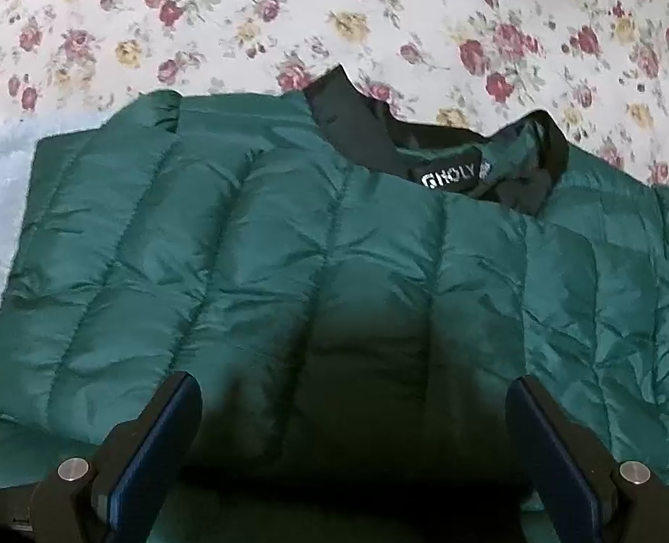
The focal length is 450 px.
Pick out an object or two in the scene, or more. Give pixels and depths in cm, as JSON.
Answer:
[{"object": "collar", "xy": [432, 143], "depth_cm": 26.9}, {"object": "green jacket", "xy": [360, 288], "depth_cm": 19.3}]

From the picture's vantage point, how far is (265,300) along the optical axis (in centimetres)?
18.8

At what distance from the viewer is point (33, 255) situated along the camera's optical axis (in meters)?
0.185

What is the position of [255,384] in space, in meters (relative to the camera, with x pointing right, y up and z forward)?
(-0.030, -0.043, 0.165)

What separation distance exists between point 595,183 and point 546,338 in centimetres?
13.9

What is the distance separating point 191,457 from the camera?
152mm

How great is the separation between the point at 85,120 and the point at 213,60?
0.354ft

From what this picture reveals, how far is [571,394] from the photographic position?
182mm

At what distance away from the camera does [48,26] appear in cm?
29.5

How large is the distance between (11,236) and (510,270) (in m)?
0.302

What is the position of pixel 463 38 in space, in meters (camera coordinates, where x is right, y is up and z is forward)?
(0.095, 0.174, 0.291)

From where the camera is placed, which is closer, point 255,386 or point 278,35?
point 255,386

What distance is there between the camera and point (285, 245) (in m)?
0.202

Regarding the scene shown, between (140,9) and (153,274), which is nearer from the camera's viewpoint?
(153,274)

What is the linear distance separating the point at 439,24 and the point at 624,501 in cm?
32.3

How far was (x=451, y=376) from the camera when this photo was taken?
0.174m

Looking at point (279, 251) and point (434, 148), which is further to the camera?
point (434, 148)

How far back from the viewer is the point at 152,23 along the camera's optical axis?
0.962 ft
